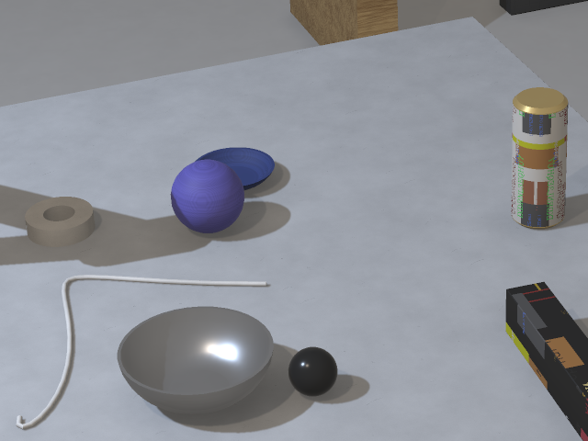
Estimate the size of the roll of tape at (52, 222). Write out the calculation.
Actual size ≈ 6.8 cm
Opposite edges: (26, 226), (93, 216)
Size in pixels = sqrt((93 - 26)^2 + (226 - 216)^2) = 68 px
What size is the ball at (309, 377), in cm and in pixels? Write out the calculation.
Actual size ≈ 4.2 cm
Opposite edges: (301, 393), (324, 349)
Size in pixels = sqrt((324 - 301)^2 + (393 - 349)^2) = 50 px
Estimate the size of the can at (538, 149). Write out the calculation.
Actual size ≈ 14.0 cm
Opposite edges: (537, 229), (540, 87)
Size in pixels = sqrt((540 - 537)^2 + (229 - 87)^2) = 142 px
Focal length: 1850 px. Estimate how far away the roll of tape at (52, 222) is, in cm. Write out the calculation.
Depth = focal length * actual size / size in pixels = 1850 * 6.8 / 68 = 185.0 cm
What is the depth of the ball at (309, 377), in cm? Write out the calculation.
Depth = focal length * actual size / size in pixels = 1850 * 4.2 / 50 = 155.4 cm
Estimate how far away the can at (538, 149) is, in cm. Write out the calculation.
Depth = focal length * actual size / size in pixels = 1850 * 14.0 / 142 = 182.4 cm
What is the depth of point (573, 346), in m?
1.565
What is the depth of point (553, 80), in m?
3.637
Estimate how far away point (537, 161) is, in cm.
178.2
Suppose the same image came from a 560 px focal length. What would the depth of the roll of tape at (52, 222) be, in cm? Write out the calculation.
Depth = focal length * actual size / size in pixels = 560 * 6.8 / 68 = 56.0 cm
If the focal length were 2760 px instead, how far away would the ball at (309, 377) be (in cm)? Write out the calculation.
Depth = focal length * actual size / size in pixels = 2760 * 4.2 / 50 = 231.8 cm
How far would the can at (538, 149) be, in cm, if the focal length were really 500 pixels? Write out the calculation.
Depth = focal length * actual size / size in pixels = 500 * 14.0 / 142 = 49.3 cm
